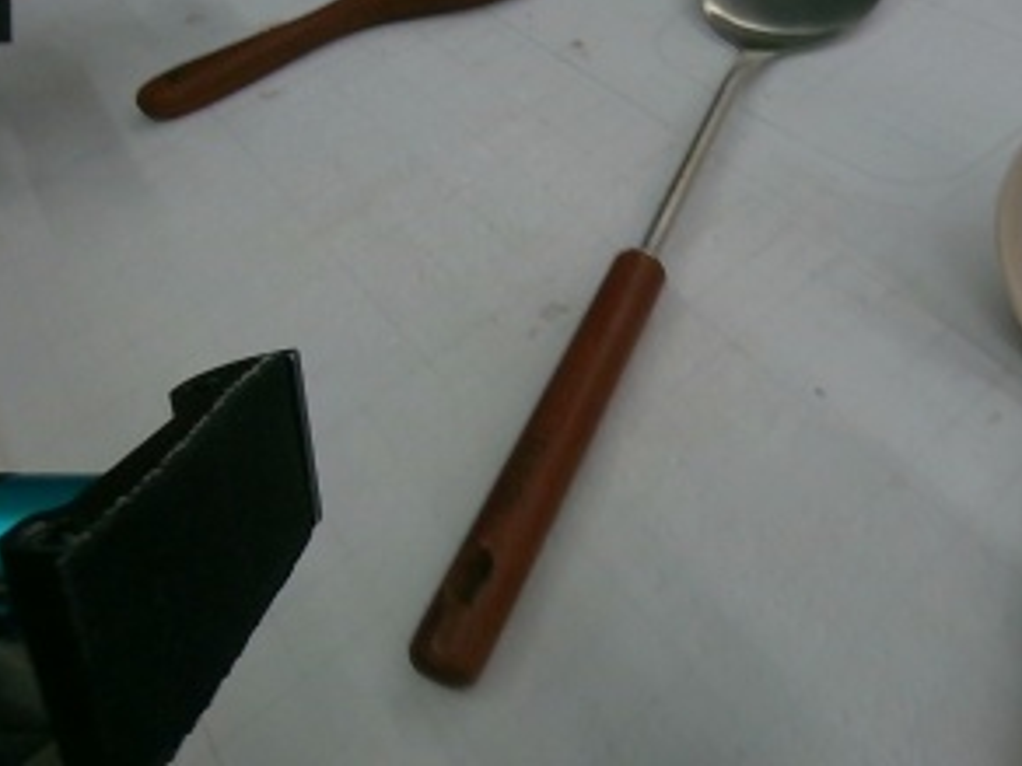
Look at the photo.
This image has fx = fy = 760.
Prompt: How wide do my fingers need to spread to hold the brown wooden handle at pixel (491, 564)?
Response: around 1.7 cm

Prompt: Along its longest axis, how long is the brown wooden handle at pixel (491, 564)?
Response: around 12.4 cm

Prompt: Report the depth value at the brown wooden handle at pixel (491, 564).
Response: around 17.6 cm

